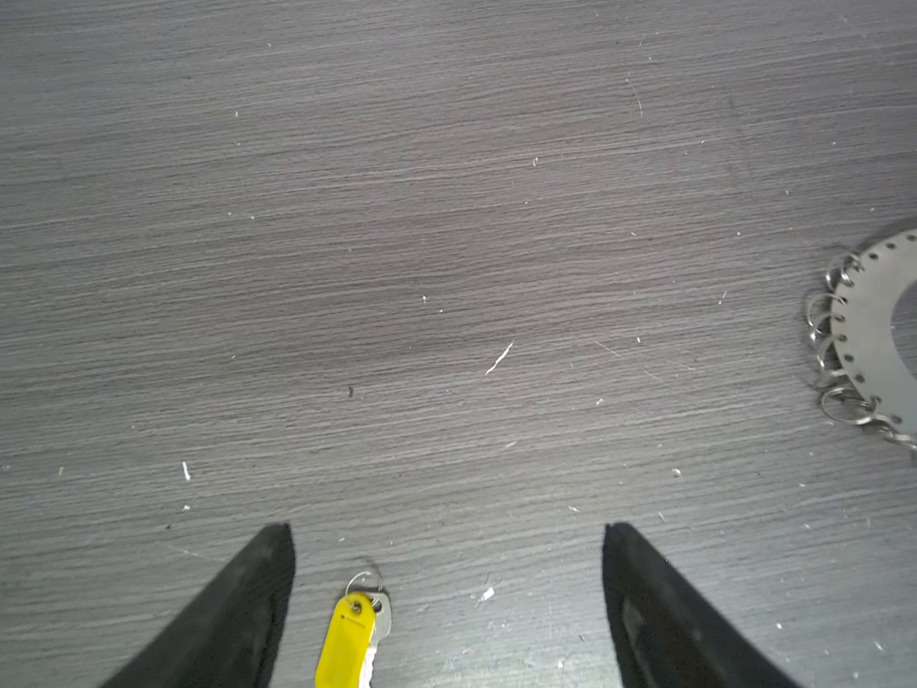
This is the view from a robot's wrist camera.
claw alignment to the keys at (x=348, y=639):
left 4.6 cm / down 14.3 cm
end effector advance needed to reach the keys at (x=348, y=639):
5.7 cm
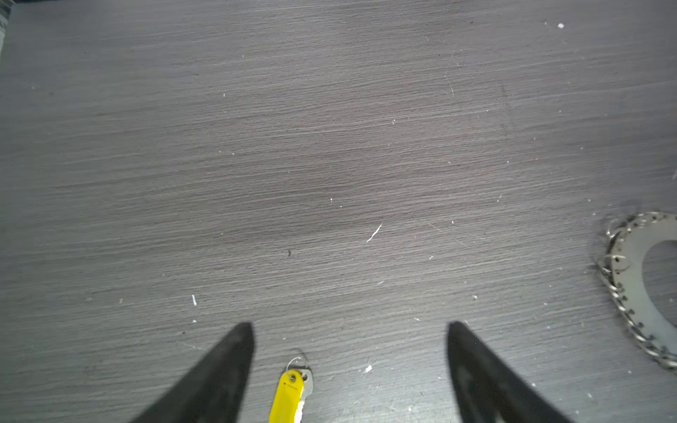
claw alignment to the keys at (x=287, y=397):
left 5.1 cm / down 14.9 cm
end effector advance needed to reach the keys at (x=287, y=397):
5.3 cm
